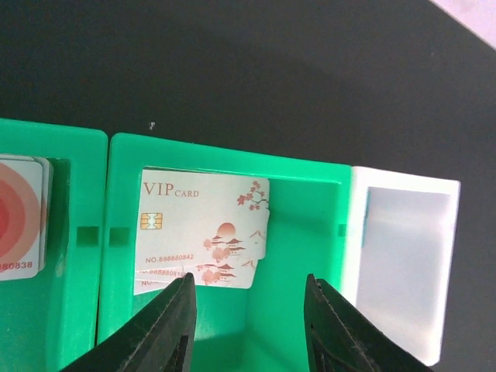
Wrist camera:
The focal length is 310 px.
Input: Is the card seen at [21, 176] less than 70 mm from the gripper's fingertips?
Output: No.
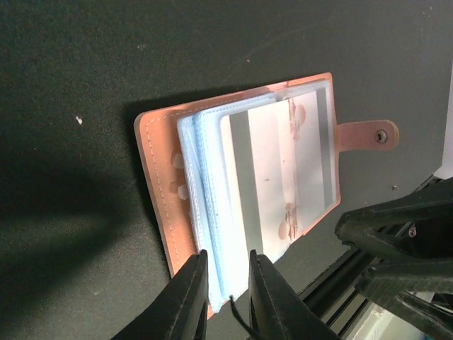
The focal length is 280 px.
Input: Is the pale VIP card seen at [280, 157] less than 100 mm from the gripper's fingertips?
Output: Yes.
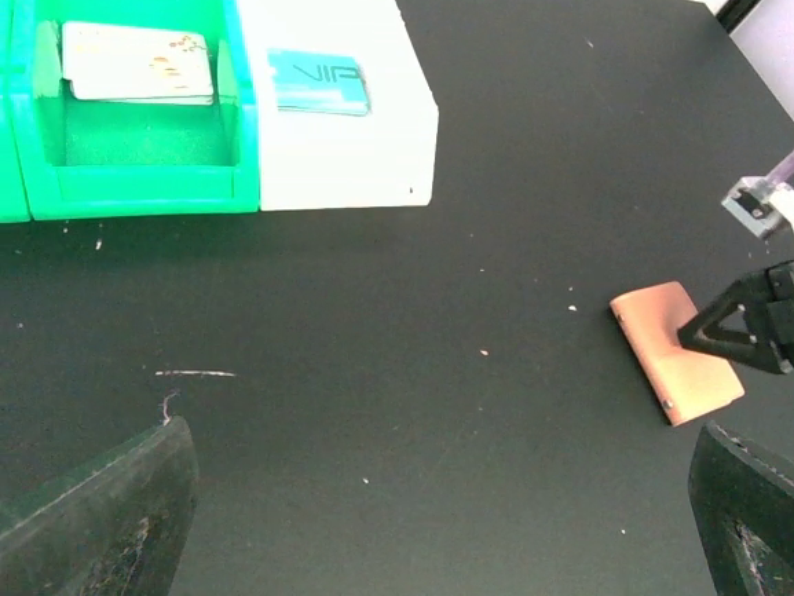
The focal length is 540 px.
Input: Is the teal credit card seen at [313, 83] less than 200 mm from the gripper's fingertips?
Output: No.
